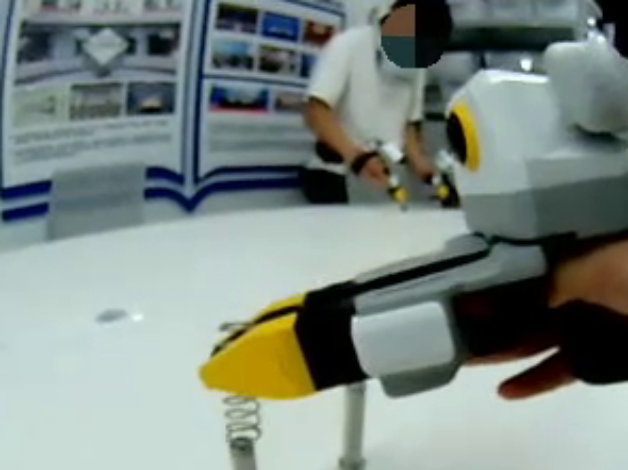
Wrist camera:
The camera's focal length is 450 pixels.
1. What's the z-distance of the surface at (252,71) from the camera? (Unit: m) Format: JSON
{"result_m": 2.46}
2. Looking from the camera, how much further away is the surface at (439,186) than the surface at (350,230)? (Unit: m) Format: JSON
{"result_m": 0.59}
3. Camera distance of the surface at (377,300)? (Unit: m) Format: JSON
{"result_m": 0.14}
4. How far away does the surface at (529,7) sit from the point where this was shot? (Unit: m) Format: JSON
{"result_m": 2.16}
